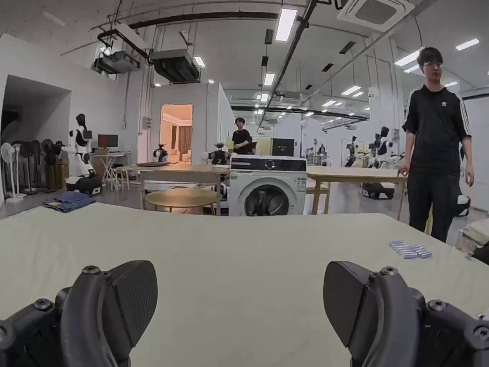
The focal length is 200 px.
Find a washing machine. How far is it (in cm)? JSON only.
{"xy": [266, 185], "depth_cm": 149.8}
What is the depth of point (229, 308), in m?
0.36
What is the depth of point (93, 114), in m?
4.46
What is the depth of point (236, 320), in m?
0.32
